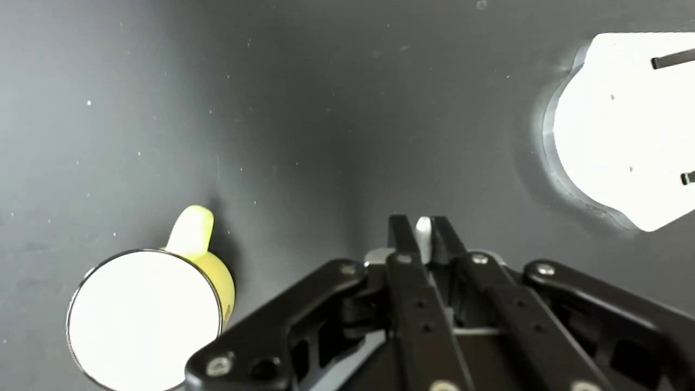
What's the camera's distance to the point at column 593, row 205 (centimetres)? About 37 cm from the camera.
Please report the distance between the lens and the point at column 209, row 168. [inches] About 14 in.
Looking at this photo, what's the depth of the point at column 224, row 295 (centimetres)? Depth: 29 cm.
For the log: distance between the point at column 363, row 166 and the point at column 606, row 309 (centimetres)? Approximately 27 cm.
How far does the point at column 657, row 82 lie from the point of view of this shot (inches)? Roughly 14 in.
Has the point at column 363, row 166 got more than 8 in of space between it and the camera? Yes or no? Yes
